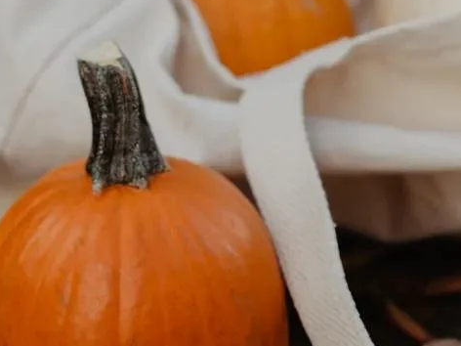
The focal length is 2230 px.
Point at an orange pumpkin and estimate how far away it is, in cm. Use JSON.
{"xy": [129, 314], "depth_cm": 80.1}
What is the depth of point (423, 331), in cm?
92.9
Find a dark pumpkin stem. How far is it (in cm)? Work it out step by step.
Pixel: (117, 122)
Endpoints: (101, 45), (130, 186)
Size in the image = sqrt((130 - 101)**2 + (186 - 45)**2) = 144 px
Actual size ~ 5.3 cm
Depth = focal length * actual size / size in the image = 2230 * 5.3 / 144 = 82.1 cm
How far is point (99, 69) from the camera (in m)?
0.815
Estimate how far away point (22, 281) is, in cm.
81.3
